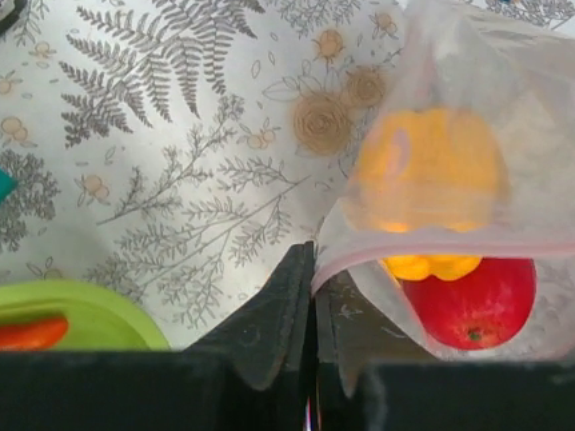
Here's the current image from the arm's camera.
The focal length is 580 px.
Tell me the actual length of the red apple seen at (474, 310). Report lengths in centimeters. 6.6 centimetres, roughly.
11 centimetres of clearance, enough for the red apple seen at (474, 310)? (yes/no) Yes.
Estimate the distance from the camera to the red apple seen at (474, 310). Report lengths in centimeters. Depth: 31.3 centimetres.
